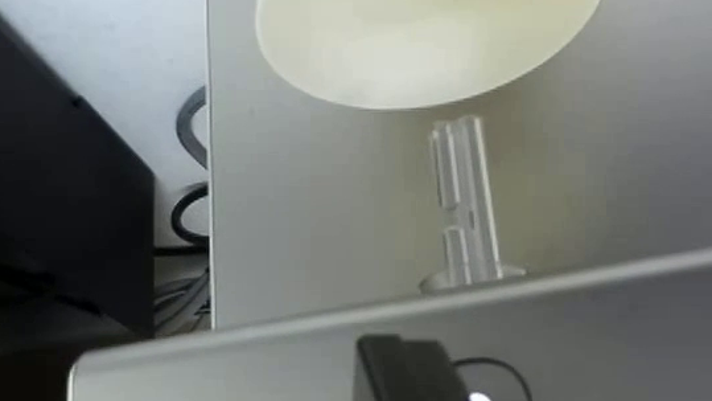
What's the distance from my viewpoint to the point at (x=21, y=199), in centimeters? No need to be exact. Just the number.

46

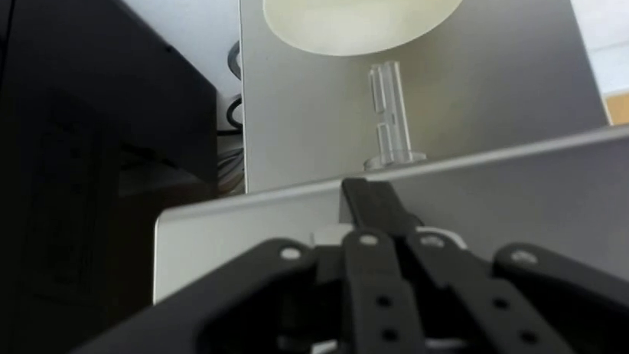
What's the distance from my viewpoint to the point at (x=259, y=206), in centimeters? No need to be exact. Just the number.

20

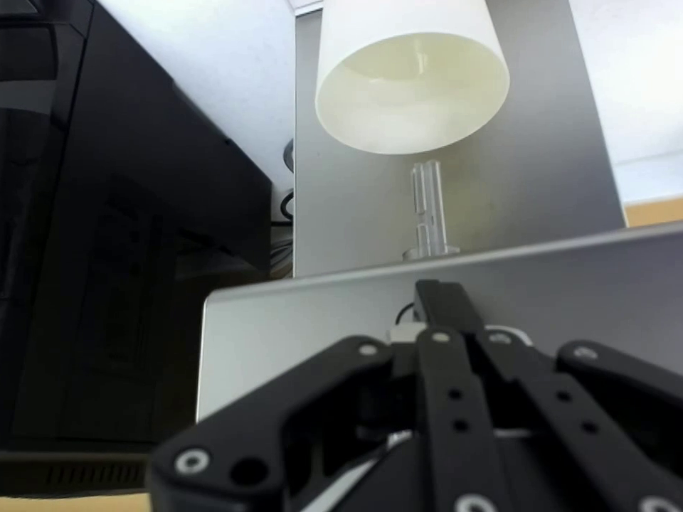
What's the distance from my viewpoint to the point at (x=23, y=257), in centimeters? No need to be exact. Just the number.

29

